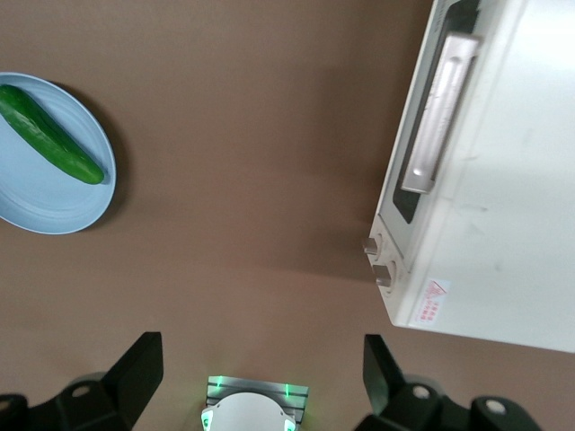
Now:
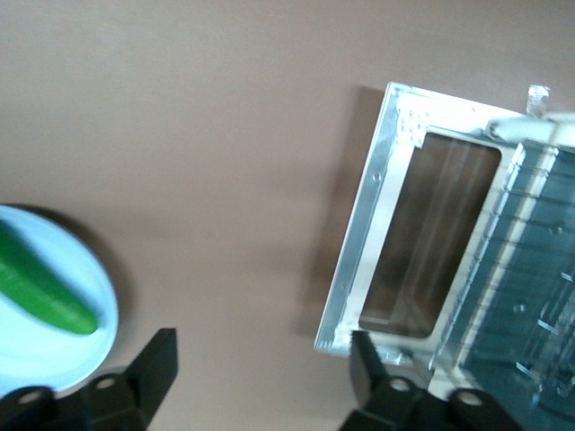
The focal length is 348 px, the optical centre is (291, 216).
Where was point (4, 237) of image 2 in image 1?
[31, 103]
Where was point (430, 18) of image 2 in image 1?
out of view
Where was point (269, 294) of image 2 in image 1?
[234, 160]
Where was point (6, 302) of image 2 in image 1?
[38, 162]
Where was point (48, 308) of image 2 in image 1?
[64, 159]
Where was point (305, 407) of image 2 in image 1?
[272, 264]
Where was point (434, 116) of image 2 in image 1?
out of view
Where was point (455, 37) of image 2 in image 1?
out of view
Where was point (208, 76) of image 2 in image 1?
out of view
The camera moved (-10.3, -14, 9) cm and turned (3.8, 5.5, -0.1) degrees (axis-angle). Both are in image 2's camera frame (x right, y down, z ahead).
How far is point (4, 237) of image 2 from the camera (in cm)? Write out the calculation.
Match in image 1: (31, 103)
Lens distortion: small
Corrected for the turn = (31, 103) rotated by (-3.8, -5.5, 0.1) degrees = (-19, 119)
Disparity in y = 119 − 237 = -118 px
Pixels from centre = 119 − 216 = -97 px
Depth = (focal length × move down − pixels from centre × move ahead) ÷ disparity = (348 × (-14) − (-97) × 9) ÷ (-118) = (-4872 − (-873)) ÷ (-118) = -3999 ÷ (-118) = 33.9 cm
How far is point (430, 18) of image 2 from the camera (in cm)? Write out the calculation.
Match in image 1: out of view, so can't triangulate
Depth by eye ≈ 32.8 cm
